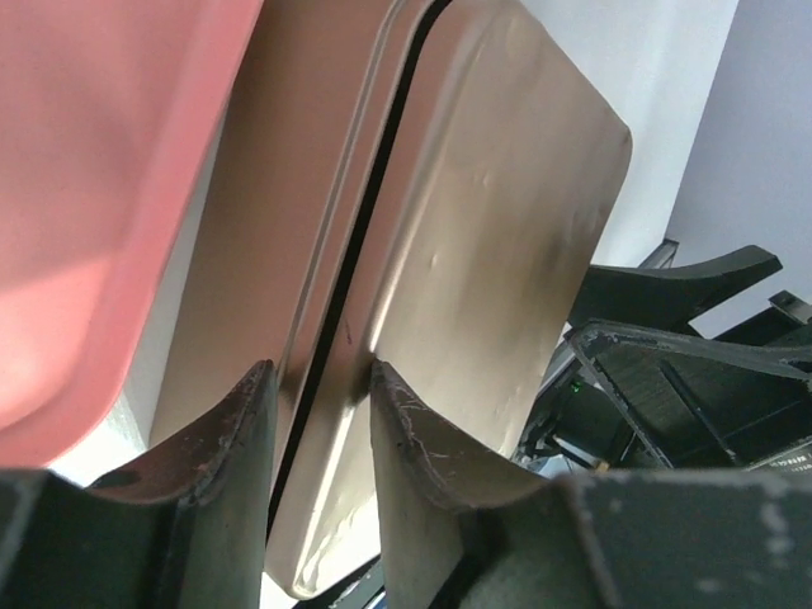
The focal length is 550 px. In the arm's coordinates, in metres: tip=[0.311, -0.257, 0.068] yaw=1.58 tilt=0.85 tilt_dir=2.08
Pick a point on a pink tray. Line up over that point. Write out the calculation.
Pink tray: at (1, 123)
Spot straight below the gripper: (321, 371)
Error right in the picture ≈ -0.046 m
Error up in the picture ≈ 0.065 m
Picture right, in the arm's axes = (cos(yaw), sin(yaw)) = (cos(1.58), sin(1.58)) = (-0.009, 1.000)
Picture up, in the arm's axes = (-sin(yaw), cos(yaw)) = (-1.000, -0.009)
Move = error right × picture right + error up × picture up = -0.046 × (-0.009, 1.000) + 0.065 × (-1.000, -0.009) = (-0.065, -0.047) m
Goal = tip + move = (0.311, -0.257) + (-0.065, -0.047) = (0.246, -0.304) m
Length of the move = √((-0.065)² + (-0.047)²) = 0.080 m
Already lined up (within 0.02 m)? 0.080 ≥ 0.02, so no
